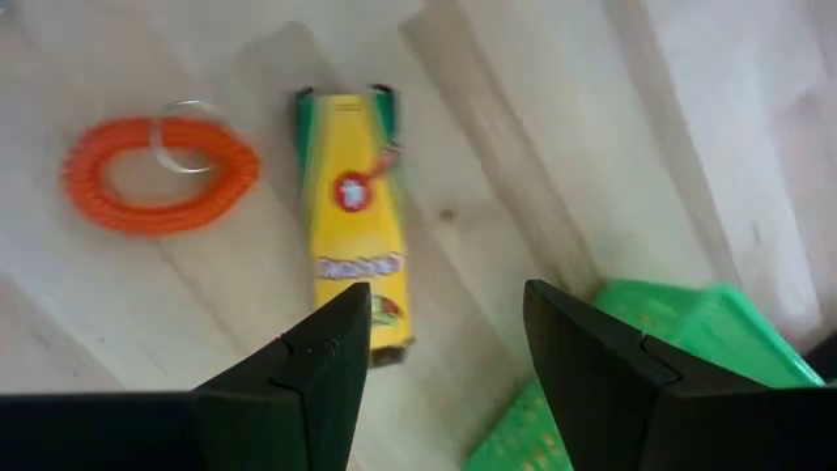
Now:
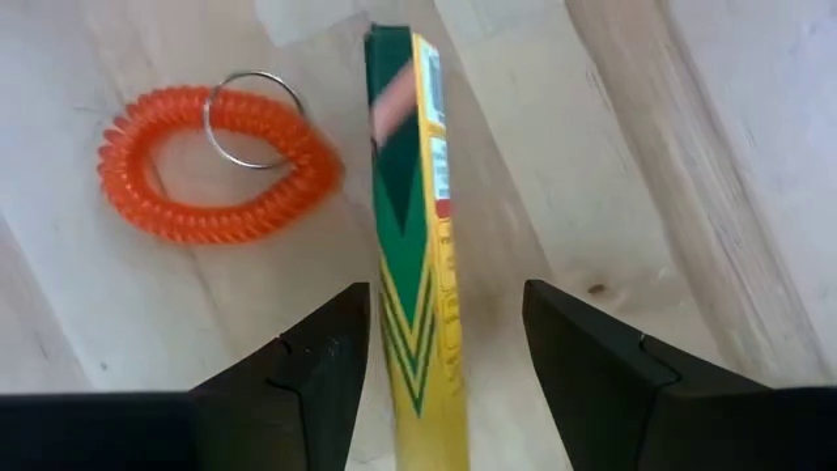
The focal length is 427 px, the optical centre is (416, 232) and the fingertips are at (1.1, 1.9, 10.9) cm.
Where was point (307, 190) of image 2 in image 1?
[242, 183]
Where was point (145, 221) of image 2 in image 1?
[116, 225]
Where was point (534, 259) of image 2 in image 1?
[406, 200]
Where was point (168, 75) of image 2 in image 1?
[110, 107]
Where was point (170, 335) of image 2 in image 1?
[149, 305]
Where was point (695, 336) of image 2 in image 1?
[512, 238]
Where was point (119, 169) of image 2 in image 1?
[84, 189]
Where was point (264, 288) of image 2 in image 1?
[220, 258]
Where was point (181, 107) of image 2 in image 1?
[130, 135]
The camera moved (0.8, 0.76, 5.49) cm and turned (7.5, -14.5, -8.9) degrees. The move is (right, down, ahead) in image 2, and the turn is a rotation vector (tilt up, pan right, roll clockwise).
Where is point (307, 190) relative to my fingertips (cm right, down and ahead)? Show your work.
Same point in image 1: (242, 183)
Lens distortion: small
Corrected for the turn = (242, 183) rotated by (-7.5, 14.5, 8.9) degrees = (364, 224)
Shift in x = 364 - 307 = 57 px
Pixels from centre = 364 - 416 = -52 px
Depth = (focal length * move right - pixels from centre * move ahead) / shift = (427 * 0.8 - (-52) * 5.49) / 57 = (341.6 - (-285.48)) / 57 = 627.08 / 57 = 11.0 cm
Right of the camera = (x - centre x) * depth / focal length = (307 - 416) * 11.0 / 427 = -2.8 cm
Down from the camera = (y - centre y) * depth / focal length = (190 - 232) * 11.0 / 427 = -1.1 cm
From the fingertips = (right, down, depth) - fingertips = (-2.8, -1.1, 11.0) - (1.1, 1.9, 10.9) = (-3.9, -3.0, 0.1) cm
Between the fingers? no
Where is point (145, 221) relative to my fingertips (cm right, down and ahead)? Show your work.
Same point in image 1: (116, 225)
Lens distortion: small
Corrected for the turn = (116, 225) rotated by (-7.5, 14.5, 8.9) degrees = (255, 246)
Shift in x = 255 - 145 = 110 px
Pixels from centre = 255 - 416 = -161 px
Depth = (focal length * move right - pixels from centre * move ahead) / shift = (427 * 0.8 - (-161) * 5.49) / 110 = (341.6 - (-883.89)) / 110 = 1225.49 / 110 = 11.1 cm
Right of the camera = (x - centre x) * depth / focal length = (145 - 416) * 11.1 / 427 = -7.0 cm
Down from the camera = (y - centre y) * depth / focal length = (221 - 232) * 11.1 / 427 = -0.3 cm
From the fingertips = (right, down, depth) - fingertips = (-7.0, -0.3, 11.1) - (1.1, 1.9, 10.9) = (-8.1, -2.2, 0.2) cm
Between the fingers? no
